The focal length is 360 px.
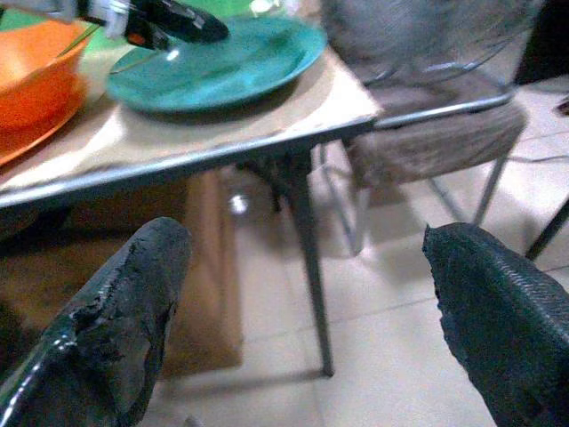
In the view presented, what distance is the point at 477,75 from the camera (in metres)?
0.898

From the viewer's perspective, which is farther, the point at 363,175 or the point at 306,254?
the point at 363,175

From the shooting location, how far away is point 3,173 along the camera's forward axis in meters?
0.330

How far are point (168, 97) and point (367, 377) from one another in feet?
2.452

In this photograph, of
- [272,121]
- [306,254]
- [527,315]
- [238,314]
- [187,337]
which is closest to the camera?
[527,315]

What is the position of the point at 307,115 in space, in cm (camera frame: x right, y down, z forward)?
(2.0, -8.5, 32.3)

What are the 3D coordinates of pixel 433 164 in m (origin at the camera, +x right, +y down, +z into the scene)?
(0.345, -0.105, 0.831)

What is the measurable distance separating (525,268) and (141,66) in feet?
1.403

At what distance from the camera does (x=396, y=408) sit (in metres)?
0.785

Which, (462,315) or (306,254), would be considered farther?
(306,254)

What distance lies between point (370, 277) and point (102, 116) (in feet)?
2.613

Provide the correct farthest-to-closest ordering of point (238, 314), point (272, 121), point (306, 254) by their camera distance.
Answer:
point (238, 314) > point (306, 254) > point (272, 121)

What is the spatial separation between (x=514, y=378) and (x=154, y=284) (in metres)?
0.071

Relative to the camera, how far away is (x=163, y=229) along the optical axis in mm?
86

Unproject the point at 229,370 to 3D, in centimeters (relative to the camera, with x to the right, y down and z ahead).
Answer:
(-13.3, 39.2, 87.5)

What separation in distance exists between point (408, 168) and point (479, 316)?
2.641ft

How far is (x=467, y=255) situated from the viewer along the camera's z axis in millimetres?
78

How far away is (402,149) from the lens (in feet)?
2.626

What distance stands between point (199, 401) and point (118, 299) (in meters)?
0.904

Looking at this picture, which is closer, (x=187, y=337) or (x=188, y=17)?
(x=188, y=17)

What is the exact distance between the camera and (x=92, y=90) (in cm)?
42.5

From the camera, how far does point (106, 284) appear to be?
64mm

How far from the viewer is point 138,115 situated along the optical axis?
14.37 inches
